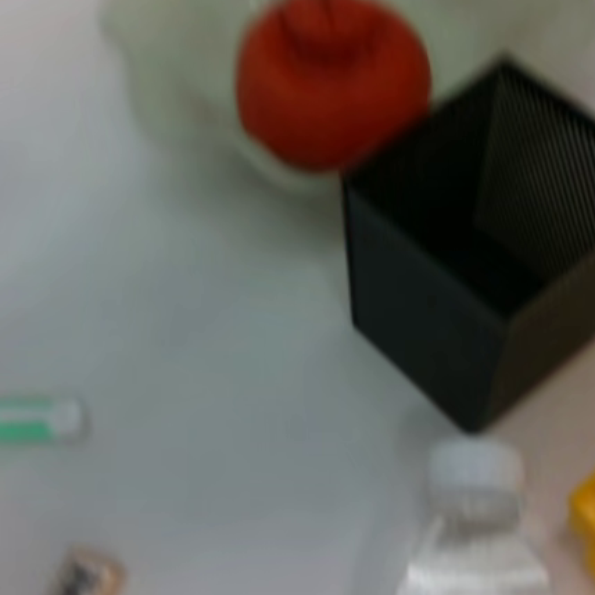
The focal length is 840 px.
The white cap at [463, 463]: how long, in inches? 1.2 in
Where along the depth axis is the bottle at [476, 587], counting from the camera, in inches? 11.7 in
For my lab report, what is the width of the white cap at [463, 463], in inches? 0.7 in
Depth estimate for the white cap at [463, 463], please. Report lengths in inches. 11.5 in
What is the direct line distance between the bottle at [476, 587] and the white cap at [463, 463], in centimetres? 4.5 cm
